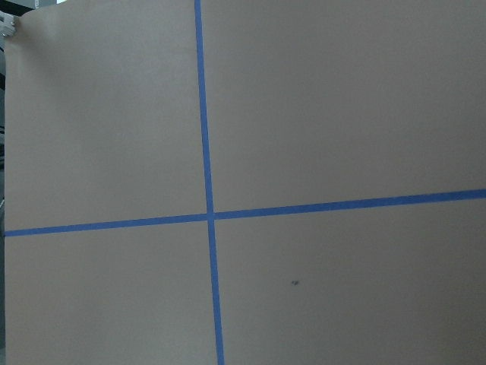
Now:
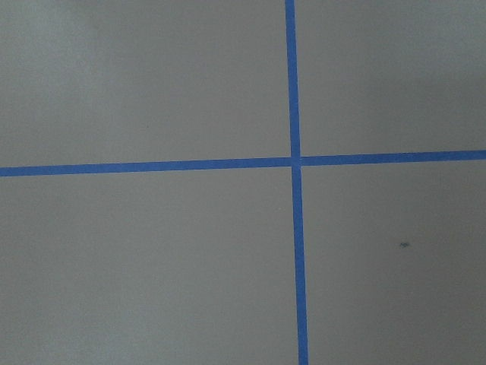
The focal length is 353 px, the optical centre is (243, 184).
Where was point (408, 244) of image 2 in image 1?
[301, 282]
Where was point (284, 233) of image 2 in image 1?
[204, 274]
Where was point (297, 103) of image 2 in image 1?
[209, 170]
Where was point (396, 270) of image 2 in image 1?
[292, 304]
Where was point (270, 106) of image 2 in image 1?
[190, 174]
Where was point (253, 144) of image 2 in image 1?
[179, 204]
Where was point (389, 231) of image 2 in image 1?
[284, 271]
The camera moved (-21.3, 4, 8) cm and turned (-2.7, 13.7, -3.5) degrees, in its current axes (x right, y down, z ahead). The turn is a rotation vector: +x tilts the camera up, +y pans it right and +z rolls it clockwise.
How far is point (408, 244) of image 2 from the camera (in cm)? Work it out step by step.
In image 1: (301, 282)
Lens distortion: small
Corrected for the turn = (301, 282) rotated by (2.7, -13.7, 3.5) degrees = (210, 264)
Disparity in x = 210 - 408 = -198 px
Pixels from centre = 210 - 243 = -33 px
Depth = (focal length * move right - pixels from centre * move ahead) / disparity = (353 * (-21.3) - (-33) * 8) / (-198) = (-7518.9 - (-264)) / (-198) = -7254.9 / (-198) = 36.6 cm
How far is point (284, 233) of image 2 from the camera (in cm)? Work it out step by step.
In image 1: (204, 274)
Lens distortion: small
Corrected for the turn = (204, 274) rotated by (2.7, -13.7, 3.5) degrees = (110, 256)
Disparity in x = 110 - 284 = -174 px
Pixels from centre = 110 - 243 = -133 px
Depth = (focal length * move right - pixels from centre * move ahead) / disparity = (353 * (-21.3) - (-133) * 8) / (-174) = (-7518.9 - (-1064)) / (-174) = -6454.9 / (-174) = 37.1 cm
